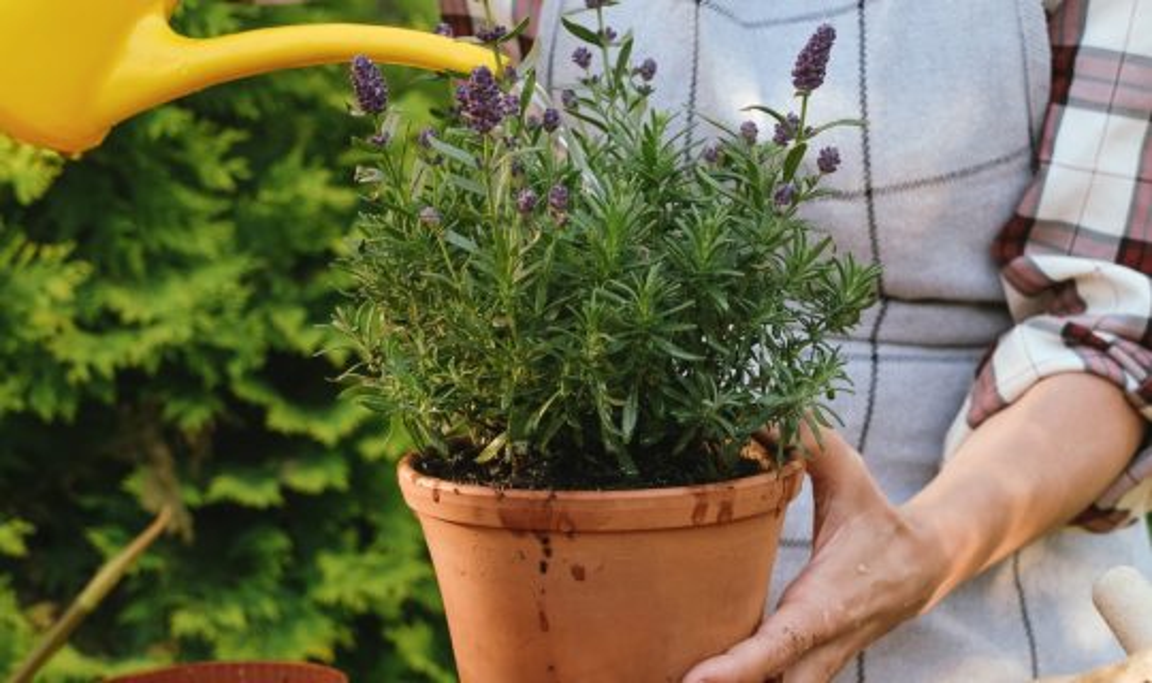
Q1. Depth estimate for the small lavender sprig at (813,60), please. Give it in cm. Roughly is fine. Reply in plain English.
A1. The range from the camera to the small lavender sprig at (813,60) is 105 cm.

Q2. How long is the small lavender sprig at (813,60) physically, in cm? Roughly is fine. Reply in plain English.
A2. The span of the small lavender sprig at (813,60) along its longest direction is 3 cm.

Q3. How far is the small lavender sprig at (813,60) located from the flower pot rim at (598,504), in cm? Roughly is fine. Reply in plain English.
A3. The small lavender sprig at (813,60) and the flower pot rim at (598,504) sit about 22 cm from each other.

